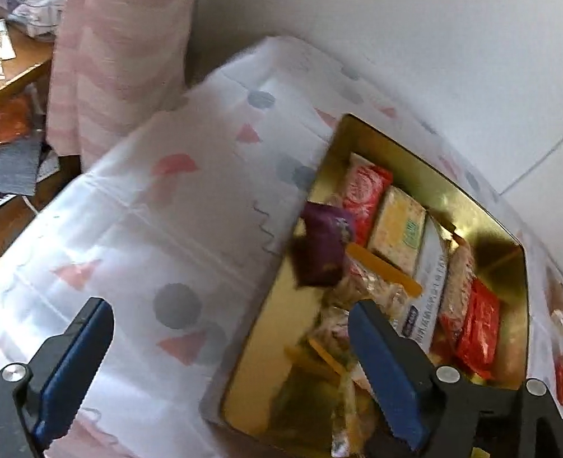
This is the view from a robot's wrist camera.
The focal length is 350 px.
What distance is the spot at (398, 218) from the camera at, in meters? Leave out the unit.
0.313
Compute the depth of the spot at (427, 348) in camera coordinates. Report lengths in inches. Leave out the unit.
10.8
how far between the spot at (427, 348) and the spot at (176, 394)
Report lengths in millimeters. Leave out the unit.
210
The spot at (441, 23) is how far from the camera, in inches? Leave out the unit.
13.7
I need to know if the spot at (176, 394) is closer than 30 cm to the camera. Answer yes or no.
Yes
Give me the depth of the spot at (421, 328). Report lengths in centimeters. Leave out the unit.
28.2
